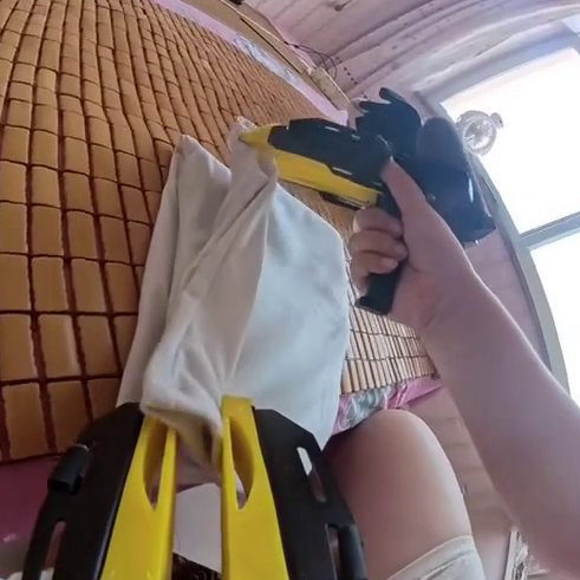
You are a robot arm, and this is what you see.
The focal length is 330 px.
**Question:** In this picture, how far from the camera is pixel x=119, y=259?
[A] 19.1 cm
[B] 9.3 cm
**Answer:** A

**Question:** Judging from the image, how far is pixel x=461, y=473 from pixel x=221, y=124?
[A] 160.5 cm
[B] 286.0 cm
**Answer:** A

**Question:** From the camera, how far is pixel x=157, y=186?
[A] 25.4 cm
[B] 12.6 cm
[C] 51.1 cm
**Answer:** A

